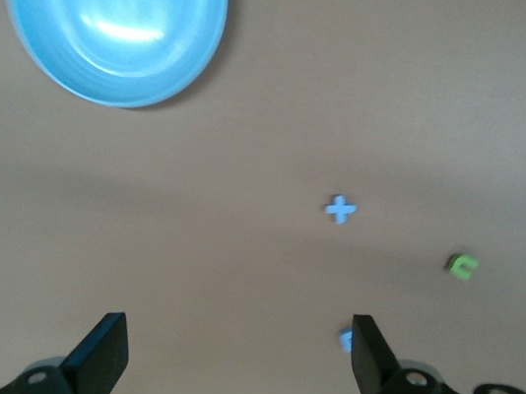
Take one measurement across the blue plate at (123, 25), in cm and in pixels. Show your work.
True span ≈ 19.0 cm
Opposite edges: (16, 29), (223, 29)
Apparent span = 223 − 16 = 207 px
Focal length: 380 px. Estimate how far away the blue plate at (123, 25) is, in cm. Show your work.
Depth = focal length × true span / apparent span = 380 × 19.0 / 207 = 34.9 cm
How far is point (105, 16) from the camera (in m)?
0.365
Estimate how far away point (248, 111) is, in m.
0.386
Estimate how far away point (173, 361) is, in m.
0.447
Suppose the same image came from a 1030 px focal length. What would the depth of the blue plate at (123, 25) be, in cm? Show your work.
Depth = focal length × true span / apparent span = 1030 × 19.0 / 207 = 94.5 cm
